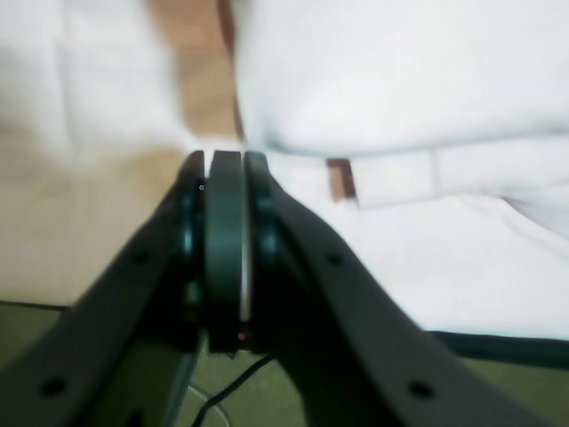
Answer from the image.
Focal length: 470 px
What depth would a depth sensor at the camera report for the spot at pixel column 454, row 340? No need to be exact. 18 cm, roughly.
Please report the distance between the lens and the spot at pixel column 368, row 129. No need to be exact. Approximately 14 cm.
Give me the depth of the spot at pixel column 453, row 83. No need to be exact. Somewhere near 14 cm.
Which object lies further away from the lens, the spot at pixel column 260, row 212 or the spot at pixel column 480, row 56? The spot at pixel column 480, row 56 is the more distant one.
camera to the spot at pixel column 122, row 267 distance pls
No need to be exact. That's 8 cm.
what is distance of the spot at pixel column 65, row 124 to the camera
No need to be exact. Somewhere near 15 cm.
